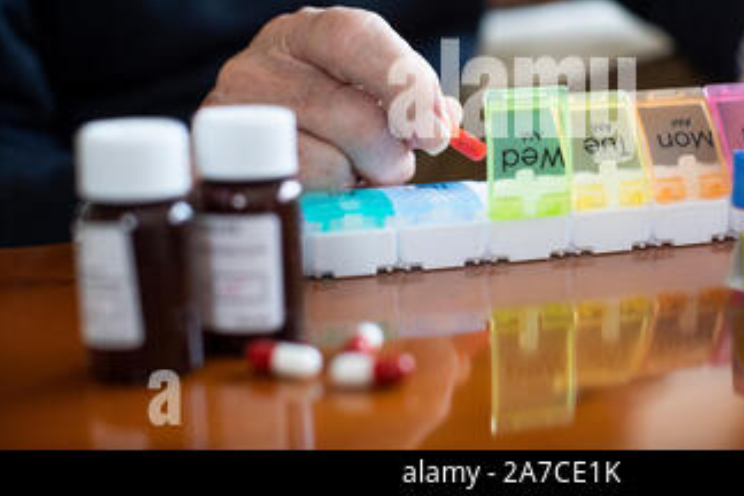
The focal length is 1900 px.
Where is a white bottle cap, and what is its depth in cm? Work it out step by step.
Position in the image: (132, 161)
Edge pixels: (76, 161), (187, 159)
Size in the image = sqrt((187 - 76)^2 + (161 - 159)^2) = 111 px
True size ≈ 2.9 cm
Depth = focal length * true size / size in the image = 1900 * 2.9 / 111 = 49.6 cm
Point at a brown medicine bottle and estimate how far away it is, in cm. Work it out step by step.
Position in the image: (136, 249)
Edge pixels: (129, 120), (141, 382)
Size in the image = sqrt((141 - 129)^2 + (382 - 120)^2) = 262 px
True size ≈ 6.9 cm
Depth = focal length * true size / size in the image = 1900 * 6.9 / 262 = 50.0 cm
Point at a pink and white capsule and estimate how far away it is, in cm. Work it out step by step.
Position in the image: (368, 368)
Edge pixels: (329, 370), (414, 366)
Size in the image = sqrt((414 - 329)^2 + (370 - 366)^2) = 85 px
True size ≈ 2.3 cm
Depth = focal length * true size / size in the image = 1900 * 2.3 / 85 = 51.4 cm
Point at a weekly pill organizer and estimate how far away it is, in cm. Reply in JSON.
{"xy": [559, 184], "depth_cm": 62.1}
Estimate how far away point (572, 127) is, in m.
0.629
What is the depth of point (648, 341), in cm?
54.7
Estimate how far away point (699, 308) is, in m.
0.575
